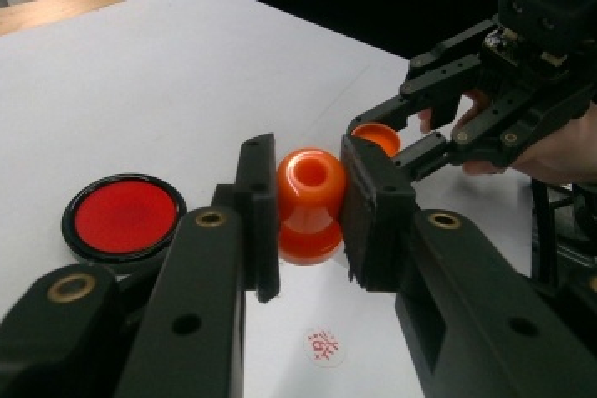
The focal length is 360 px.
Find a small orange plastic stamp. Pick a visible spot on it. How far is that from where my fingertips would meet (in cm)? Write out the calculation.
Where the fingertips would meet: pixel (298, 185), depth ≈ 10.8 cm
Small orange plastic stamp: pixel (310, 169), depth ≈ 10.6 cm
Forward = object depth − fingertip depth = 10.6 − 10.8 = -0.2 cm
Right of the fingertips ≈ 0.3 cm
Down from the fingertips ≈ -0.4 cm
Straight-line distance = √(forward² + right² + down²) = √((-0.2)² + 0.3² + (-0.4)²) = 0.5 cm
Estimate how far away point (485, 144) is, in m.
0.186
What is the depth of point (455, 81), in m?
0.212
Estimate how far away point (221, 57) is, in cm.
38.8
